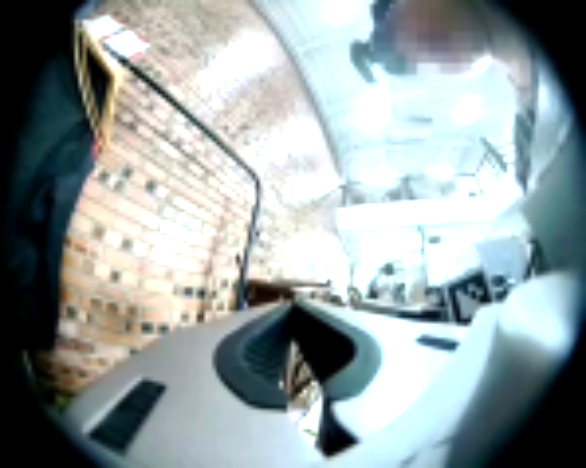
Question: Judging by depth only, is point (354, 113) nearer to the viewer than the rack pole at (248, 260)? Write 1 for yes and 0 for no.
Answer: 0

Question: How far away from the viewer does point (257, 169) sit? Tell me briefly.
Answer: About 95.9 centimetres.

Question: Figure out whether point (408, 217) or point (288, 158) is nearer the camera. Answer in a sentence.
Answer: That's point (288, 158).

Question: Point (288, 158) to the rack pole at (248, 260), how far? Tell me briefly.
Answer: Looks like 125.1 centimetres.

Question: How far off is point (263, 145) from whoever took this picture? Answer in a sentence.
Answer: The camera is 102.3 centimetres from point (263, 145).

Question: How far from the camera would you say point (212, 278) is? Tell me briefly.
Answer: Roughly 63.0 centimetres.

